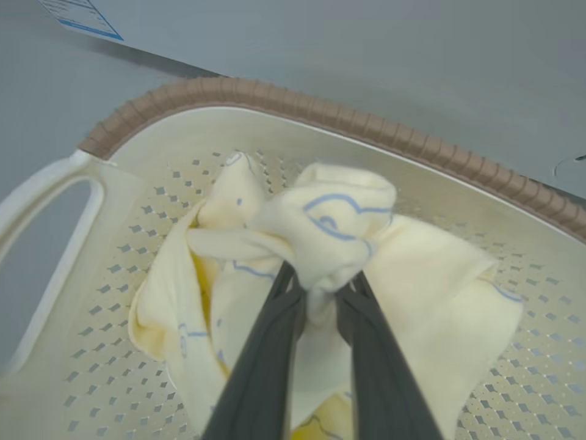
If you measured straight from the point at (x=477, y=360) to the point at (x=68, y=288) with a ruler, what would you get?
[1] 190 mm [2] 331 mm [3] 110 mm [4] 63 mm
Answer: 1
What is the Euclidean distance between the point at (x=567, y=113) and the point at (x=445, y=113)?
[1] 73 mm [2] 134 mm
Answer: 1
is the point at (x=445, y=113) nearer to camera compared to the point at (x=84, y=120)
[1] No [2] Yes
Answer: 2
